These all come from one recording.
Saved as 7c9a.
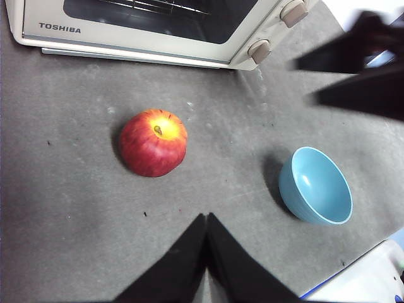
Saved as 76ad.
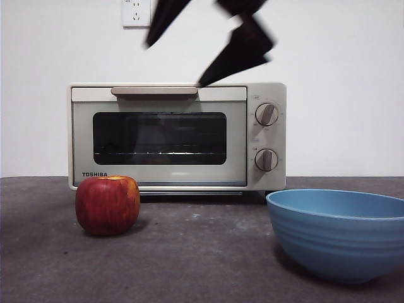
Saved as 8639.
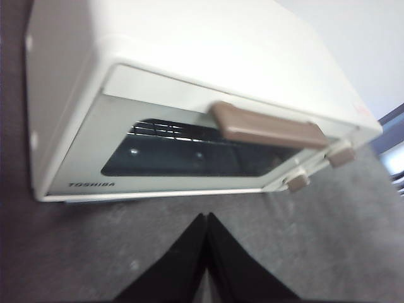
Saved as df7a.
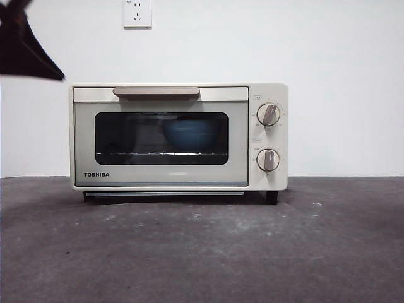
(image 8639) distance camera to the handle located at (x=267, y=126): 221mm
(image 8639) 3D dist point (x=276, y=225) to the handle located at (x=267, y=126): 300mm
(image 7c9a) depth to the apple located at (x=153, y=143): 294mm
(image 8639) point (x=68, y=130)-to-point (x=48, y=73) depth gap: 38mm
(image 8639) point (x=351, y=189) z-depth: 724mm
